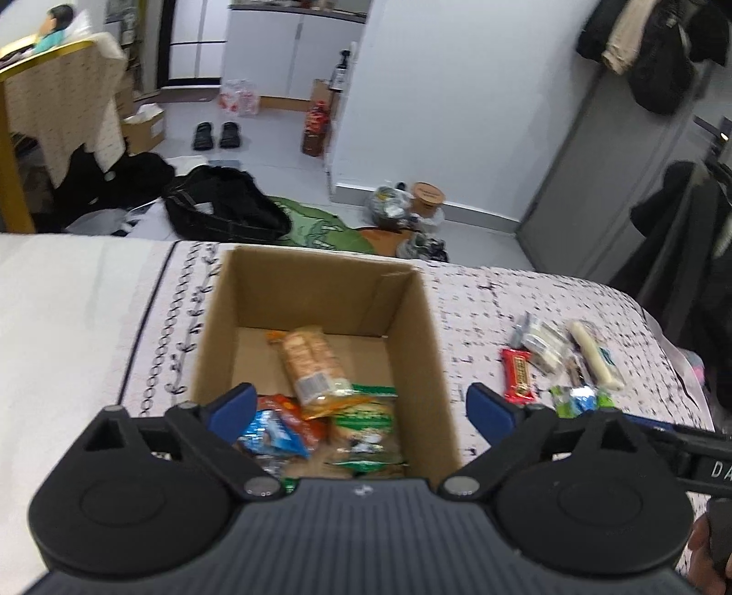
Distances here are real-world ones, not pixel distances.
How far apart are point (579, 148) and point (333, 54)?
1.657 meters

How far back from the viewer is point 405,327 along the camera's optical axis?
0.291m

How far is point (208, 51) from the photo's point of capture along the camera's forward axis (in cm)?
198.6

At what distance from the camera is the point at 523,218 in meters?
1.526

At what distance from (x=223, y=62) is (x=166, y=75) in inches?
32.84

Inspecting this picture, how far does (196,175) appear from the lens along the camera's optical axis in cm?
89.8

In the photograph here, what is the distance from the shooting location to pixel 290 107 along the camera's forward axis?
2.056 metres

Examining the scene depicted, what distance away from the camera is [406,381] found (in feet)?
0.900

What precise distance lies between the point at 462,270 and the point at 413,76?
0.996 m

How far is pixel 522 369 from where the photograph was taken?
33.9cm

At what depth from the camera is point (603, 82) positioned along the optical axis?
0.916 meters

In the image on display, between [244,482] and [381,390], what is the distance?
23.6 centimetres

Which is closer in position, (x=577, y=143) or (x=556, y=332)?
(x=556, y=332)

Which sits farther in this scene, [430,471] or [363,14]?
[363,14]

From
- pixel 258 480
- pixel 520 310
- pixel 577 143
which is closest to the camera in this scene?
pixel 258 480

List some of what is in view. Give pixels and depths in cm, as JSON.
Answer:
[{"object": "cardboard box", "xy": [425, 348], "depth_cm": 24.8}, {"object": "cracker pack", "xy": [310, 361], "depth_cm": 26.5}]

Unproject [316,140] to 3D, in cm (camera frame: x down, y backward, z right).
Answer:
(-81.8, -153.8, -22.8)

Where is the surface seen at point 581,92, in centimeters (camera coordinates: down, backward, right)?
(-91.3, -101.4, 93.8)
